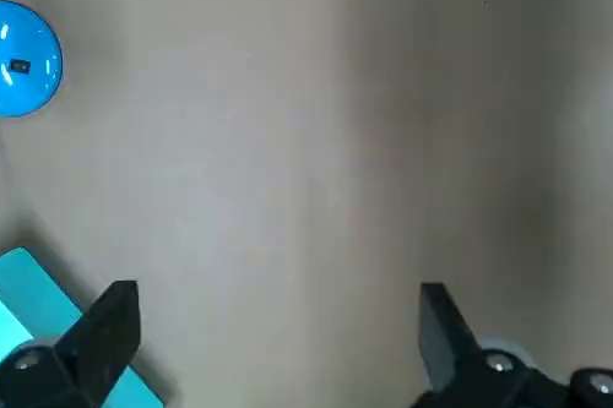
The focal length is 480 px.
Looking at this frame, how far are the fingertips from the screw at <603, 382> in mm?
93
